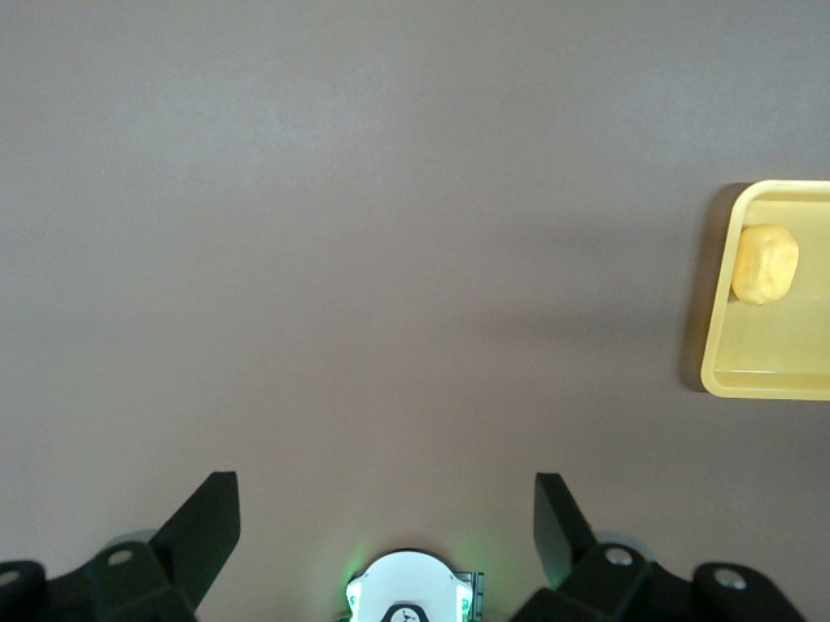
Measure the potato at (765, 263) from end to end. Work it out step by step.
Real size ≈ 8.8 cm
Edge pixels: (758, 303), (773, 225)
Size in pixels = √((773 - 758)² + (303 - 225)²) = 79 px
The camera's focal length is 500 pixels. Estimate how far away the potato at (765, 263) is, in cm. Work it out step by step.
Depth = focal length × real size / size in pixels = 500 × 8.8 / 79 = 55.7 cm
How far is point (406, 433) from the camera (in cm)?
66.0
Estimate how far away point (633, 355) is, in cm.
61.7
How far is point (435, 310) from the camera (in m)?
0.61
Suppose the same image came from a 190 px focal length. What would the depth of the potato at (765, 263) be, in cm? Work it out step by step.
Depth = focal length × real size / size in pixels = 190 × 8.8 / 79 = 21.2 cm
